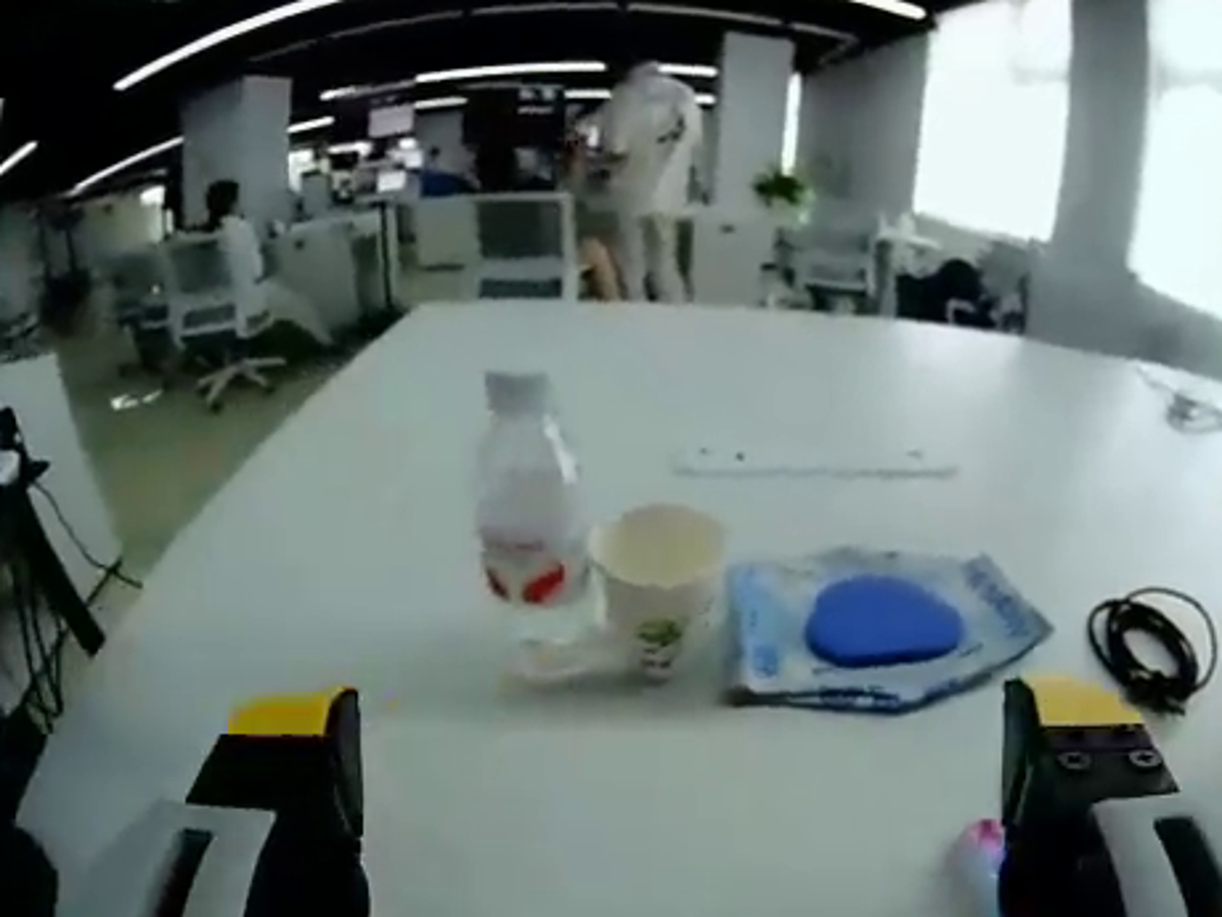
Prompt: If the blue disc and the paper cup were packed in a box in reverse order from how the photo shows them, which side would the blue disc be on, left or right?
Response: left

Prompt: Were the blue disc exchanged with an item placed at the very middle of the picture, in which direction, left or right, would the blue disc be carried?
Response: left

